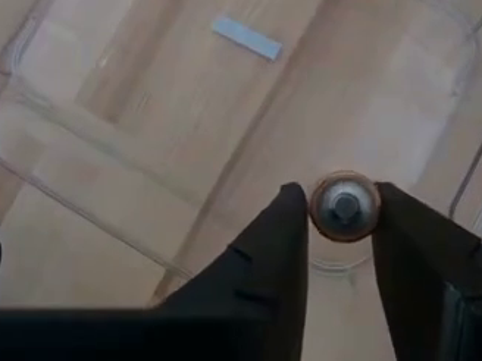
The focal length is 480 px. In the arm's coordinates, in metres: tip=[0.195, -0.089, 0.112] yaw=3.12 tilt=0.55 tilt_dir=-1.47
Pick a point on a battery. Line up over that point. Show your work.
Battery: at (344, 206)
Where the gripper would land: (330, 207)
Gap right in the image ≈ 0.003 m
Gap up in the image ≈ 0.000 m
Image right, in the arm's axes = (cos(yaw), sin(yaw)) = (cos(3.12), sin(3.12)) = (-1.000, 0.022)
Image up, in the arm's axes = (-sin(yaw), cos(yaw)) = (-0.022, -1.000)
Move = gap right × image right + gap up × image up = 0.003 × (-1.000, 0.022) + 0.000 × (-0.022, -1.000) = (-0.003, 0.000) m
Goal = tip + move = (0.195, -0.089) + (-0.003, 0.000) = (0.192, -0.089) m
Distance to move = √((-0.003)² + 0.000²) = 0.003 m
Lined up before moving (within 0.02 m)? 0.003 < 0.02, so yes
